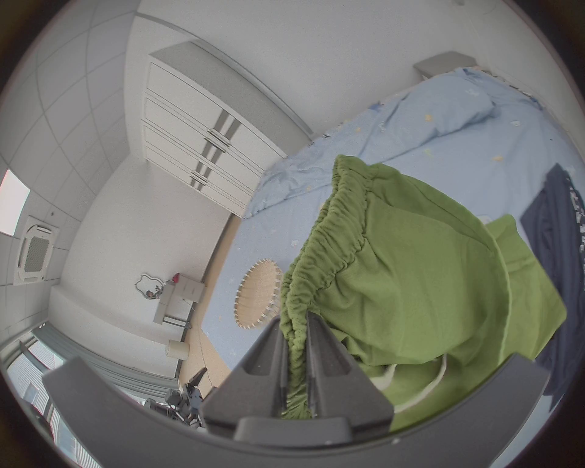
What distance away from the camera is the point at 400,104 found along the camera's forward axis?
450mm

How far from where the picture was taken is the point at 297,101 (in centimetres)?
122.7

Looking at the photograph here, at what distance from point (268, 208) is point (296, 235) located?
1.488 ft

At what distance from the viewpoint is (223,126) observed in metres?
1.109

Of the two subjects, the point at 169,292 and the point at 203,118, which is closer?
the point at 203,118

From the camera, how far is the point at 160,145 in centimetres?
137.1

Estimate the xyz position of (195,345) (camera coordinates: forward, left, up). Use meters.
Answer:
(2.069, 1.634, -1.872)

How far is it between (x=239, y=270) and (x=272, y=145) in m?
1.016

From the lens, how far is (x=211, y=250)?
10.053 feet

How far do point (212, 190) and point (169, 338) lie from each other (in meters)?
2.914

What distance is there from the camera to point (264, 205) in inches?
42.42

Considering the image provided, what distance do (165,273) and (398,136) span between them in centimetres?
348.9

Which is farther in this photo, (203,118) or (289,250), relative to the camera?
(203,118)

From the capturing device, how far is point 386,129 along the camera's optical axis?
0.481 m

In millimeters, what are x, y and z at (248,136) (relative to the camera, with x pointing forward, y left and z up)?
(1168, 364, 816)

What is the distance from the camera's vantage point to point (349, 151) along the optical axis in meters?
0.594

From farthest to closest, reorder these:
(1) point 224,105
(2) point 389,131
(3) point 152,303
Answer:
(3) point 152,303, (1) point 224,105, (2) point 389,131

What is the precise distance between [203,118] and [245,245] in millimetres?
1154

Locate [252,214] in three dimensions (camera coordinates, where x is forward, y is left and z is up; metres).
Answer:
(1.225, 0.314, 0.160)

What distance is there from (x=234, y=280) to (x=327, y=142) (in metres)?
0.992

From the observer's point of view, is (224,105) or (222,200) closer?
(224,105)

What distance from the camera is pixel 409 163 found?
0.411m

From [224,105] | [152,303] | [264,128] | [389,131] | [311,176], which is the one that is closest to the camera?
[389,131]
